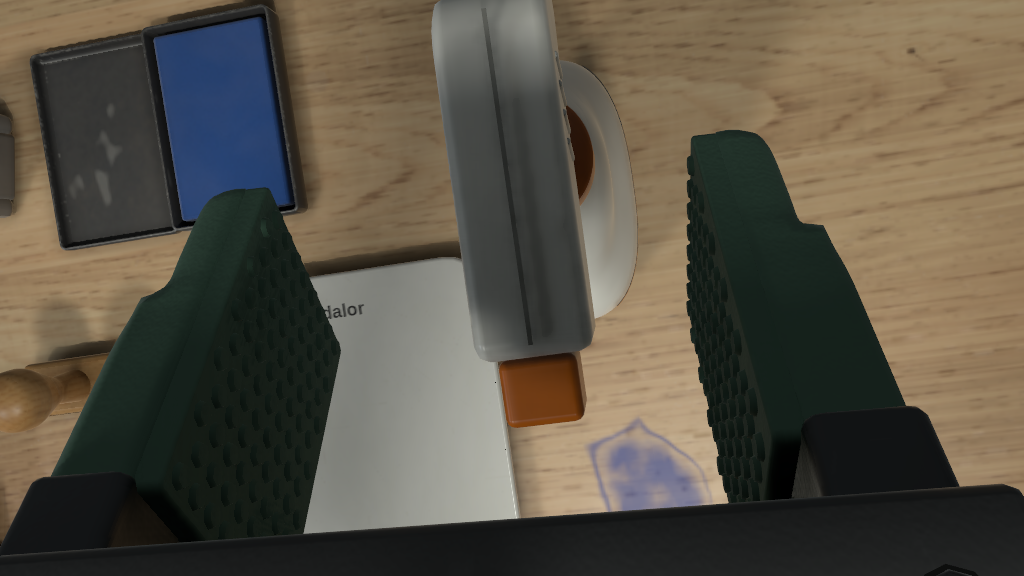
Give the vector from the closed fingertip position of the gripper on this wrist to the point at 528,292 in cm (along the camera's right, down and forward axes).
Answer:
(0.6, 0.6, 2.7)

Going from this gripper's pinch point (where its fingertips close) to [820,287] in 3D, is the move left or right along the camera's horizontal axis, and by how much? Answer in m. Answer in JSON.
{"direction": "right", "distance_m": 0.037}

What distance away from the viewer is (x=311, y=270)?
0.444 meters

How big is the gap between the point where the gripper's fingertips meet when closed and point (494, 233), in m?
0.028

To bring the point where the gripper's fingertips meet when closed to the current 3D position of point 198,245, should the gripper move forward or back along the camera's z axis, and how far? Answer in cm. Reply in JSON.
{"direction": "back", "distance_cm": 1.9}

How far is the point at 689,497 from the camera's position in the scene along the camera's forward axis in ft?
1.389

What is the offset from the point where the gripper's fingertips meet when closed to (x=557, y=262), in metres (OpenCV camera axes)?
(0.012, 0.000, 0.026)

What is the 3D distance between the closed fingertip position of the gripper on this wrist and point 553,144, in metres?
0.036

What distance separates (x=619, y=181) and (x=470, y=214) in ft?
0.484

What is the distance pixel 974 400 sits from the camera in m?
0.403

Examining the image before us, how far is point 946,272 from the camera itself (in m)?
0.402

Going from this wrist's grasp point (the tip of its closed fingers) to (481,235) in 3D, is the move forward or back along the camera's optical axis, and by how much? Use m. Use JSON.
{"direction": "forward", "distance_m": 0.028}

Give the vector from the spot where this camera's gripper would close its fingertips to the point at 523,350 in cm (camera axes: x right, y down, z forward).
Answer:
(0.5, 1.8, 2.8)

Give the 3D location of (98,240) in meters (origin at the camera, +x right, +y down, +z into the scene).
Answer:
(-0.233, -0.027, 0.455)

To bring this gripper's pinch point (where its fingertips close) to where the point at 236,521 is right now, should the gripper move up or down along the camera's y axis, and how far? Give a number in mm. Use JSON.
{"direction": "down", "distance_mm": 34}

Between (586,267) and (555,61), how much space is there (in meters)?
0.043

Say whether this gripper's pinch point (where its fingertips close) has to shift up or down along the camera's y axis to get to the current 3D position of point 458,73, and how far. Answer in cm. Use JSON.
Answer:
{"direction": "up", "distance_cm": 3.7}

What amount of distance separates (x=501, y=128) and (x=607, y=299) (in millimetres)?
160

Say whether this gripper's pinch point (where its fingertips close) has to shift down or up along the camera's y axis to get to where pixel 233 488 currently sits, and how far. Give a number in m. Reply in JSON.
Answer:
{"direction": "down", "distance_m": 0.030}

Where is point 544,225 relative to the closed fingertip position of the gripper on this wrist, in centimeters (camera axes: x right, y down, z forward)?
(0.9, -0.7, 2.6)
